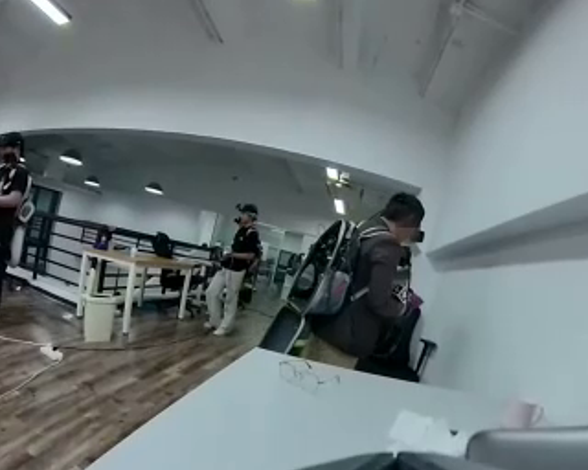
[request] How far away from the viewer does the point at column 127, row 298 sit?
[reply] Depth: 264.9cm.
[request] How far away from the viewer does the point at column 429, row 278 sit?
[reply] Depth: 229.6cm.
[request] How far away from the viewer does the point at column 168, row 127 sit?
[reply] Depth: 311.4cm.
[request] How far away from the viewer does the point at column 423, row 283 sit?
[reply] Depth: 234.8cm.
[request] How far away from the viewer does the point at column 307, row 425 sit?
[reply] Depth: 42.6cm.
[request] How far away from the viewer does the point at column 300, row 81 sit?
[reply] Depth: 294.9cm.
